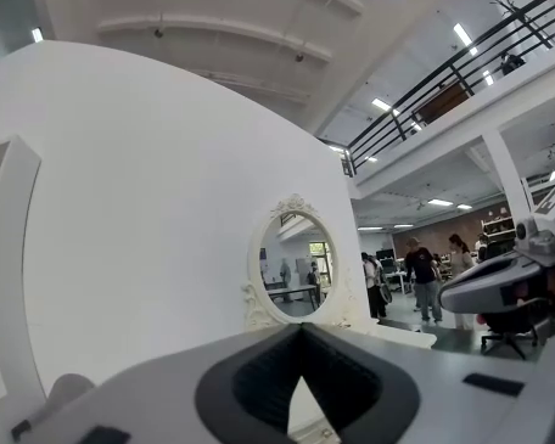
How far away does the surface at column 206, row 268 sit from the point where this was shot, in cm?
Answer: 81.7 cm
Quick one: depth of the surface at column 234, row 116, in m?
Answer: 1.105 m
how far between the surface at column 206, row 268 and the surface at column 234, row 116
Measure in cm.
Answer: 93.9 cm
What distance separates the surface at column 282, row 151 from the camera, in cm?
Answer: 115.5 cm
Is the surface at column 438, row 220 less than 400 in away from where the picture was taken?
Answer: yes
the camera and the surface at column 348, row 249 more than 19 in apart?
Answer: yes
